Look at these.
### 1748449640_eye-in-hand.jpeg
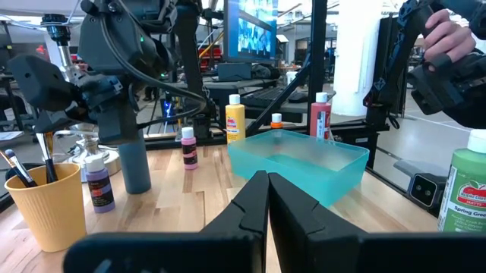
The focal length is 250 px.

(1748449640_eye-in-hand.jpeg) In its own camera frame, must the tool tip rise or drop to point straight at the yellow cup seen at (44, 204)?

down

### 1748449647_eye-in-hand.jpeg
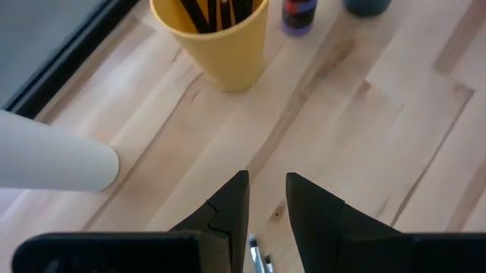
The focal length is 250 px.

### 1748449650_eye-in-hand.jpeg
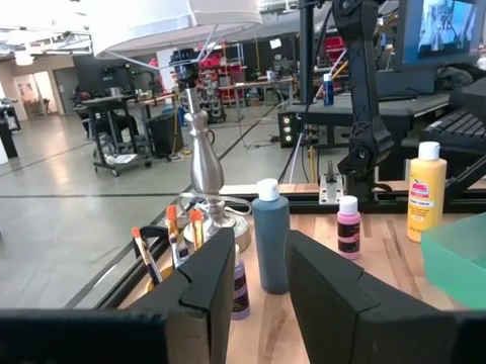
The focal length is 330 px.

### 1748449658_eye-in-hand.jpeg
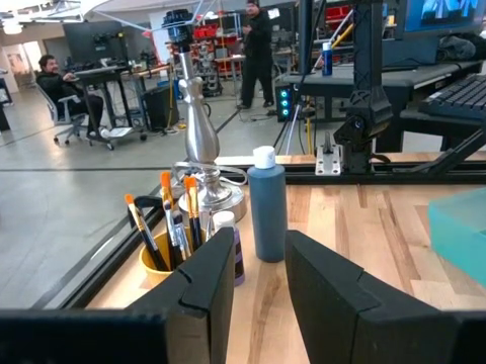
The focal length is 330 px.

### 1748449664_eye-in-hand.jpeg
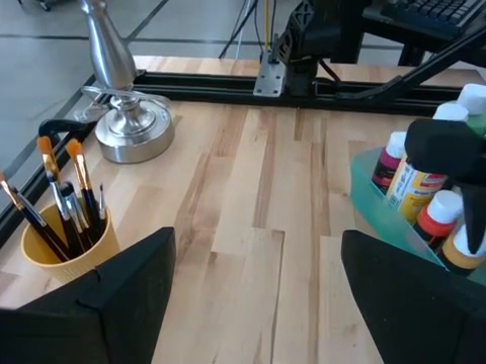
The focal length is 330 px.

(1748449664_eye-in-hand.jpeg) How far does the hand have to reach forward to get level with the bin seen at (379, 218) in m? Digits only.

0.260

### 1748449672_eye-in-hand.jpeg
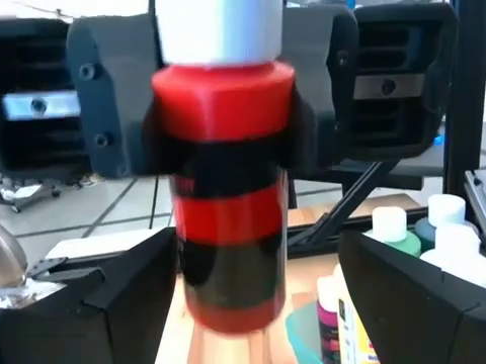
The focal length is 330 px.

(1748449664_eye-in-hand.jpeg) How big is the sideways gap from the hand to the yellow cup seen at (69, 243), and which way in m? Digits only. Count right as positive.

-0.177

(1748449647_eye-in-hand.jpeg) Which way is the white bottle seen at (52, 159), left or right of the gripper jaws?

left

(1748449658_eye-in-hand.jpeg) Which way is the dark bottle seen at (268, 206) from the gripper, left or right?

right

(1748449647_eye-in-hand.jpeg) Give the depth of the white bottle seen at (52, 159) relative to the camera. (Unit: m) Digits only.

0.175

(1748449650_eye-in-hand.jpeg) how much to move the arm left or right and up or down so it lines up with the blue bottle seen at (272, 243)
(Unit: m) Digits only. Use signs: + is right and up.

0.045, -0.168

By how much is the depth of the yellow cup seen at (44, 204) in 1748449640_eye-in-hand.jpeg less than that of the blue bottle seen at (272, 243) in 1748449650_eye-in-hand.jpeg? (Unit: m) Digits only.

0.117

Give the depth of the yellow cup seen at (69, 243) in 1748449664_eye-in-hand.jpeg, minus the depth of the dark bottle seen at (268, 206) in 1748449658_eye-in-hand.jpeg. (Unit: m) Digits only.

-0.095

